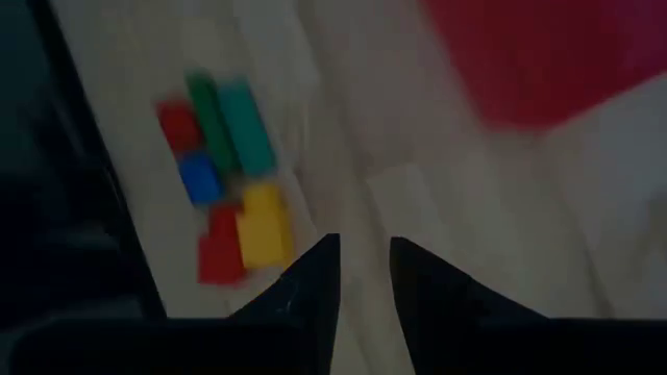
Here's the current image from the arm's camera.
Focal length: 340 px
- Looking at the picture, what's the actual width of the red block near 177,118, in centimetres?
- 2.5 cm
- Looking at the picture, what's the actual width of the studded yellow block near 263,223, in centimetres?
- 3.7 cm
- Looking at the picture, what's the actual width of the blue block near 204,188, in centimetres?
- 2.4 cm
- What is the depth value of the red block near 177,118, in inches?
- Roughly 9.6 in from the viewpoint.
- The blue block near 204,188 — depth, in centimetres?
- Estimated at 24.8 cm.
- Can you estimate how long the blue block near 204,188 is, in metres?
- It's 0.039 m long.
